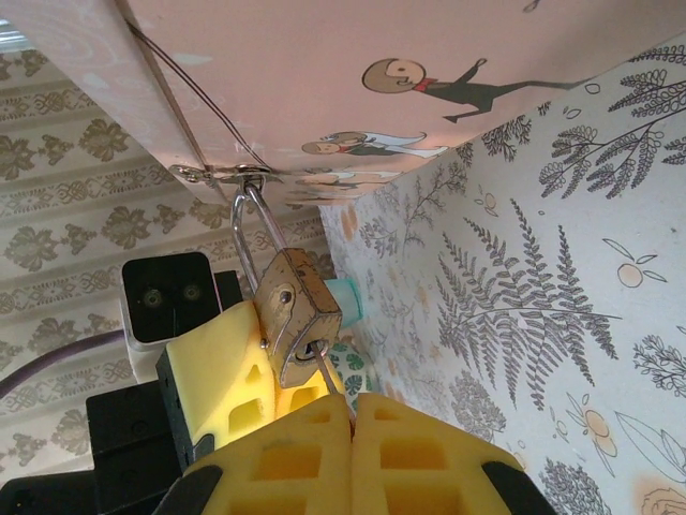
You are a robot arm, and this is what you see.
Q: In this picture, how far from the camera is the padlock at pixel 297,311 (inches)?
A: Roughly 4.2 in
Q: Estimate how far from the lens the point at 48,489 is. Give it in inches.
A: Roughly 7.7 in
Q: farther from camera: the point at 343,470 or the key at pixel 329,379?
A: The key at pixel 329,379
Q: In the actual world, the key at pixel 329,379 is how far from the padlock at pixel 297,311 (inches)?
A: Roughly 1.3 in
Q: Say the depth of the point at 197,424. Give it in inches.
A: Roughly 4.6 in
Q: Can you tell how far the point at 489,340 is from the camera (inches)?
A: Roughly 8.9 in
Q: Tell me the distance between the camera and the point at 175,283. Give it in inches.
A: Roughly 7.9 in
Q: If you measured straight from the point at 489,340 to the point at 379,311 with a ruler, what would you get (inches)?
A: Roughly 8.5 in
